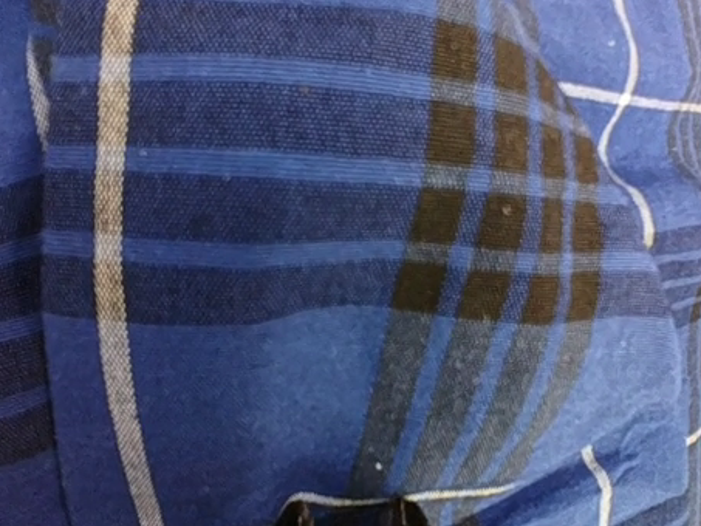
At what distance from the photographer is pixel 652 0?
12.1 centimetres

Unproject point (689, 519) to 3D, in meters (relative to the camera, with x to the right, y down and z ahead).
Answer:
(0.123, 0.094, 0.150)

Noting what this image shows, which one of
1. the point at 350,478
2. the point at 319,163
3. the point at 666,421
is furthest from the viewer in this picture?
the point at 666,421

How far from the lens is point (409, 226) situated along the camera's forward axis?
0.209 feet

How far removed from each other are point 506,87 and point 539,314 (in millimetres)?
31

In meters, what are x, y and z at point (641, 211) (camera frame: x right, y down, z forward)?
(0.077, -0.013, 0.125)

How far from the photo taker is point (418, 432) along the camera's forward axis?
7.9 centimetres

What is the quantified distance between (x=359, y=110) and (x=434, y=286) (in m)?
0.02

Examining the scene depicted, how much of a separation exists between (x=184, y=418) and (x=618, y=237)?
6.8 cm

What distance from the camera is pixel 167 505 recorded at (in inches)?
2.72

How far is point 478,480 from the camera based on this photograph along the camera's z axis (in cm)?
8.8

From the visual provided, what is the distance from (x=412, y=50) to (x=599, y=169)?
37 mm

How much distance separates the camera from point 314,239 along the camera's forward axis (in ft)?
0.20

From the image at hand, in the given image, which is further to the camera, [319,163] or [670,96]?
[670,96]

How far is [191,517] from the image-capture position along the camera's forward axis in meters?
0.07

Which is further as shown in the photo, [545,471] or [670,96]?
[670,96]

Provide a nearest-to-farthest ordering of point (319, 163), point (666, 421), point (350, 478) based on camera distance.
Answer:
point (319, 163)
point (350, 478)
point (666, 421)

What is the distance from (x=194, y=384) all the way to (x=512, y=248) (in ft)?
0.15

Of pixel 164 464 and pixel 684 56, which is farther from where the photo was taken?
pixel 684 56

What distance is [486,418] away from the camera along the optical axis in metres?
0.08

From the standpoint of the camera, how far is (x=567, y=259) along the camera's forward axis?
0.07 m

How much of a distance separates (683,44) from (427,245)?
0.13 metres

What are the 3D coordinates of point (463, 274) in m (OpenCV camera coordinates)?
(0.015, 0.002, 0.067)
